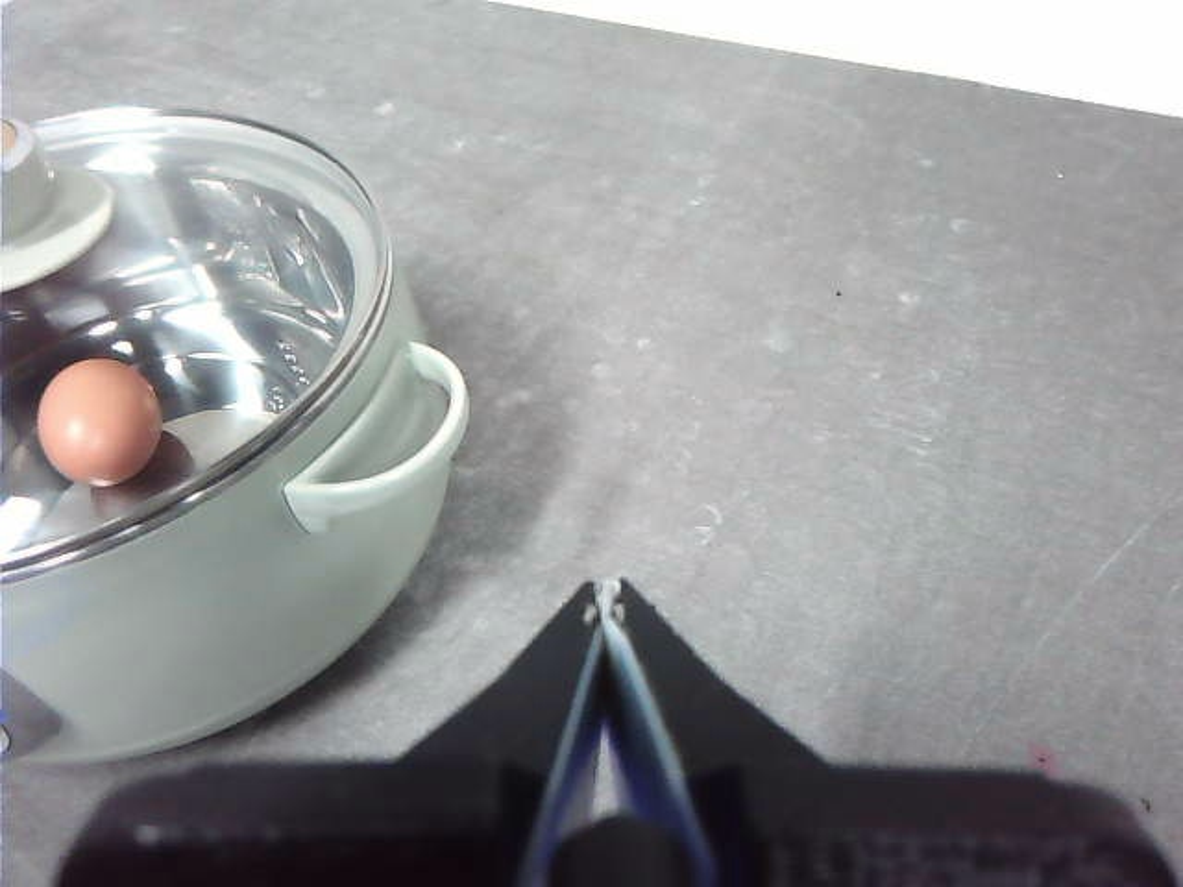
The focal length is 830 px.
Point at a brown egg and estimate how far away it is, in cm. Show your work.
Position in the image: (98, 422)
Opposite edges: (98, 359), (98, 486)
Size in the image = 486 - 359 = 127 px
Actual size ≈ 5.1 cm
Depth = focal length * actual size / size in the image = 830 * 5.1 / 127 = 33.3 cm
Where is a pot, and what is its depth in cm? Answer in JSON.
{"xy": [224, 557], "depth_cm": 25.2}
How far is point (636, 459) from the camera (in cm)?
41.3
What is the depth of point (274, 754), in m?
0.323
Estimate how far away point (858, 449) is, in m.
0.413
